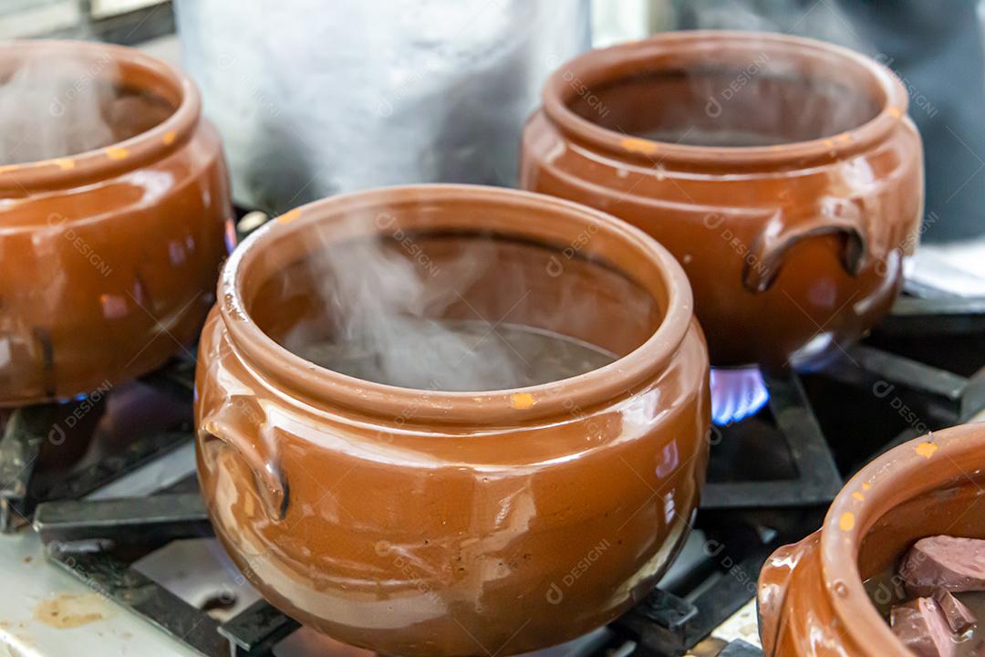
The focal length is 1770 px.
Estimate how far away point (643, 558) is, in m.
0.986
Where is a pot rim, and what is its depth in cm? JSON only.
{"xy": [451, 401], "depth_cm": 91.7}
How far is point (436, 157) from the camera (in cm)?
137.7
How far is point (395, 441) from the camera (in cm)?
92.4
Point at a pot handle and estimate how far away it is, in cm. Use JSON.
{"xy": [803, 231], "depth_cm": 112.5}
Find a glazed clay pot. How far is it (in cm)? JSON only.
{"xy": [746, 180], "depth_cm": 113.3}
